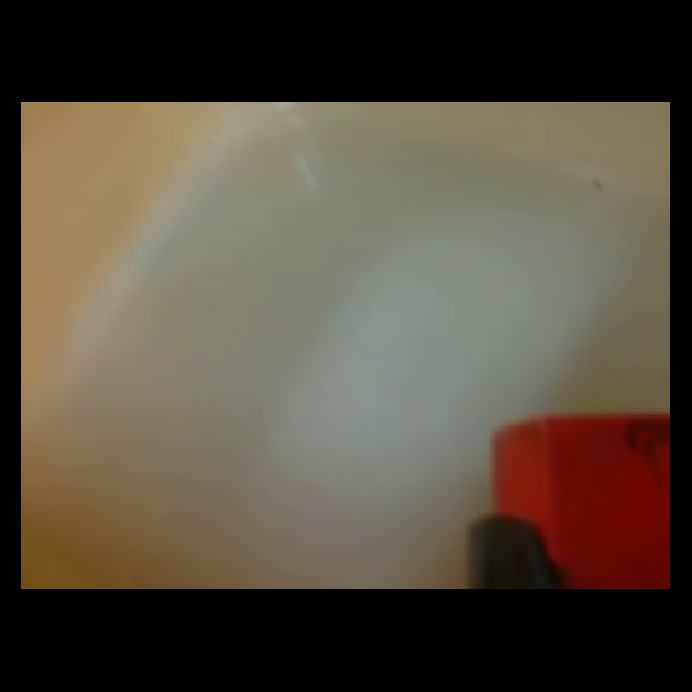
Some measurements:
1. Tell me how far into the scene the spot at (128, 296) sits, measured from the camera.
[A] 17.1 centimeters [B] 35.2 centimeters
B
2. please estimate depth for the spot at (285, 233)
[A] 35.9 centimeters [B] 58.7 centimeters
A
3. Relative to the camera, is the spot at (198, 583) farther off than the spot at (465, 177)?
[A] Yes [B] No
B
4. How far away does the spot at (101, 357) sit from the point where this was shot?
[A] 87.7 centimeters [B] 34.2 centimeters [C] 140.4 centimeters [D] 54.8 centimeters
B
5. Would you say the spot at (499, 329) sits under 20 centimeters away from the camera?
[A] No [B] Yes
A
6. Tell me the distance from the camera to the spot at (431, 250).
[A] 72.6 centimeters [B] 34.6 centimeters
B
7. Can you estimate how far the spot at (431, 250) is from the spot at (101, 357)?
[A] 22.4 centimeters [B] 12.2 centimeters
B
